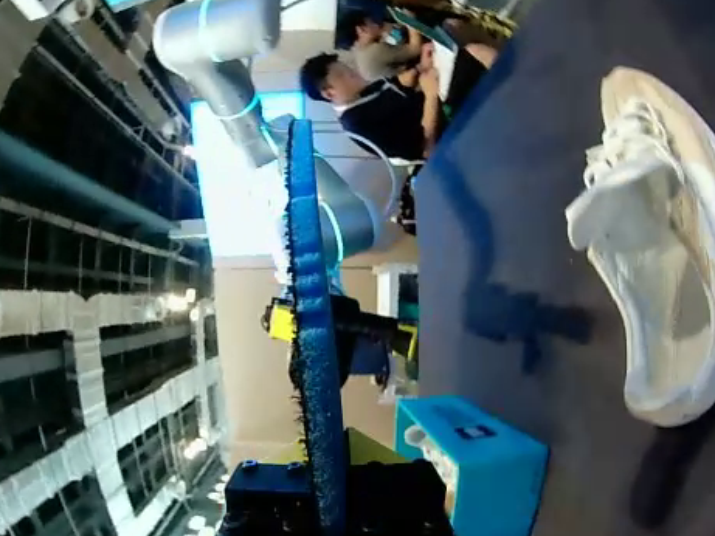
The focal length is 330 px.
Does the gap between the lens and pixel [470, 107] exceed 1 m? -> No.
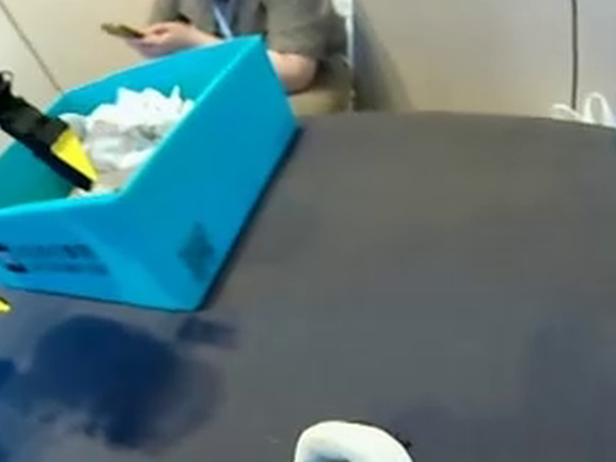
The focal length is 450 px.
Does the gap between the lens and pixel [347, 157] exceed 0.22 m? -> Yes.
